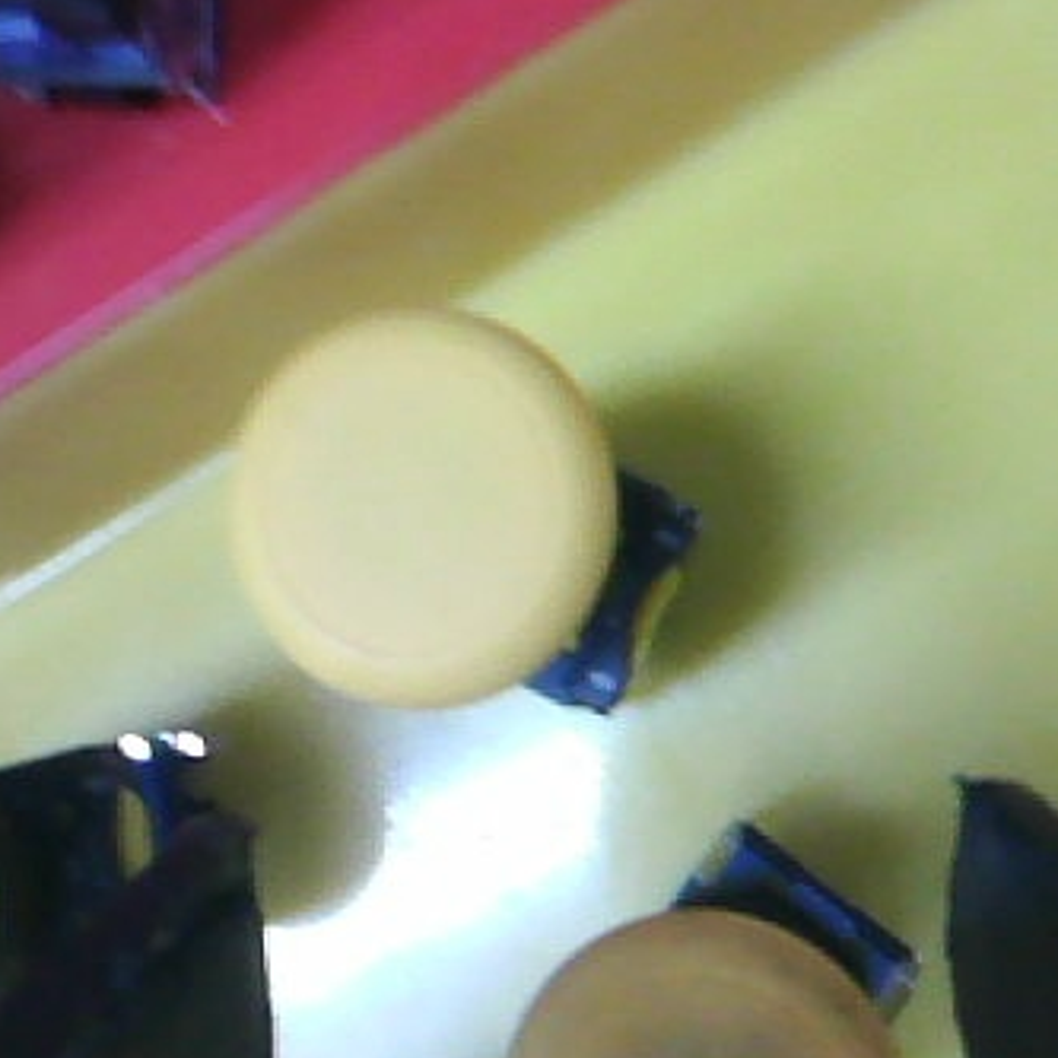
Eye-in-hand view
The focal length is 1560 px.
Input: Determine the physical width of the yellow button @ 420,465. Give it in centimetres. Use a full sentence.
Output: To grasp the yellow button @ 420,465, the gripper must open about 3.7 centimeters.
